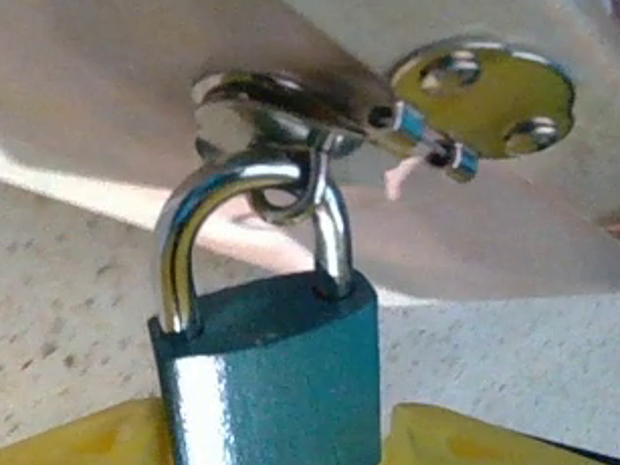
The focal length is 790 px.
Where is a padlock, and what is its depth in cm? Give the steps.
Location: (269, 360)
Edges: (154, 353), (376, 311)
Size in pixels = √((376 - 154)² + (353 - 311)²) = 226 px
Real size ≈ 2.4 cm
Depth = focal length · real size / size in pixels = 790 · 2.4 / 226 = 8.4 cm
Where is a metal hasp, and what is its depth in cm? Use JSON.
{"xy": [499, 98], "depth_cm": 6.4}
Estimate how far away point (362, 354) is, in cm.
8.4
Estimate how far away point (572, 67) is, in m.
0.062
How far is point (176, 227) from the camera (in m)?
0.074
